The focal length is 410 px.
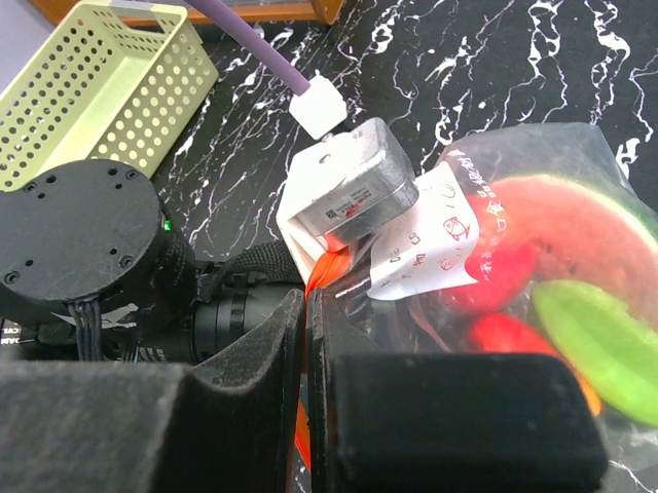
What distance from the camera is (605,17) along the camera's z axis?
1.189 feet

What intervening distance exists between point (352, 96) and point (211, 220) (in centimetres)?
19.4

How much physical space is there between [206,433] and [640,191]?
353 millimetres

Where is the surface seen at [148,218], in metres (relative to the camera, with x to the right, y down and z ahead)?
(-0.063, -0.011, 0.140)

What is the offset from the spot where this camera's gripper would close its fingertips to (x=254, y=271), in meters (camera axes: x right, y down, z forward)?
(-0.031, -0.006, 0.061)

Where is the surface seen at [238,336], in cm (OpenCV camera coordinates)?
(-4.3, 4.1, 19.1)

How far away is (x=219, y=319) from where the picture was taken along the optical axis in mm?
191

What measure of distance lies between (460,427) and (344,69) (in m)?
0.457

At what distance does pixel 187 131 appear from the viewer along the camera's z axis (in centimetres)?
47.4

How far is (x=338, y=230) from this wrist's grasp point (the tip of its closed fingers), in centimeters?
2.7

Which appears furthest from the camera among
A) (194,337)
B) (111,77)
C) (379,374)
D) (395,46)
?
(111,77)

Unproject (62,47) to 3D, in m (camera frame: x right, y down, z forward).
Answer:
(-0.341, -0.259, 0.510)

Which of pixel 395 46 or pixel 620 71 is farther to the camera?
pixel 395 46

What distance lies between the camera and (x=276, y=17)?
1.565 ft

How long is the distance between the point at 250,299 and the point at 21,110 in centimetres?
49.4

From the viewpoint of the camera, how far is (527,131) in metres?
0.330

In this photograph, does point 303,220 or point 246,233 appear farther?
point 246,233

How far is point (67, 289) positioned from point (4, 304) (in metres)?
0.044

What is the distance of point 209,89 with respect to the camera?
1.601 feet

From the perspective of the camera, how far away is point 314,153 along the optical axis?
162 mm

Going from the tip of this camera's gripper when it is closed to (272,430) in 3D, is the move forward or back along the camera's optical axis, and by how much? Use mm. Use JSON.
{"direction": "back", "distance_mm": 67}

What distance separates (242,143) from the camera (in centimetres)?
44.0

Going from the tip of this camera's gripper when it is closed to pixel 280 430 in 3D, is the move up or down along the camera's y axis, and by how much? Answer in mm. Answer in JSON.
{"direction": "down", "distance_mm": 25}

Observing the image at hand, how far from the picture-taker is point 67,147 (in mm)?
535

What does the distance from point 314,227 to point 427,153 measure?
9.60 inches

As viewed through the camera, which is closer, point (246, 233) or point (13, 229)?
point (13, 229)

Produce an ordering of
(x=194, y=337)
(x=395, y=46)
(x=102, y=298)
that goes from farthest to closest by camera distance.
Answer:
1. (x=395, y=46)
2. (x=194, y=337)
3. (x=102, y=298)
